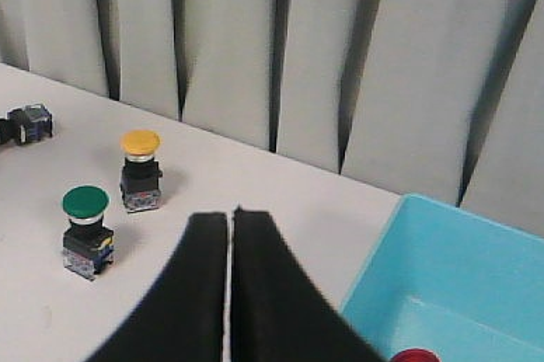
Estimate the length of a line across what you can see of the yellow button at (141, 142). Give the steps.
Actual size ≈ 3.6 cm
Edges: (121, 142), (159, 142)
Apparent size = 159 - 121 = 38 px
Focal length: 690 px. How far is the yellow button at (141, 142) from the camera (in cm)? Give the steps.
Depth = focal length * actual size / apparent size = 690 * 3.6 / 38 = 65.4 cm
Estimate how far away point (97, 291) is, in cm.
60.0
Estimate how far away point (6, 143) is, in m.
0.771
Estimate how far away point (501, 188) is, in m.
0.671
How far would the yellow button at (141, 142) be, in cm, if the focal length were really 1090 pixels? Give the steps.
Depth = focal length * actual size / apparent size = 1090 * 3.6 / 38 = 103.3 cm
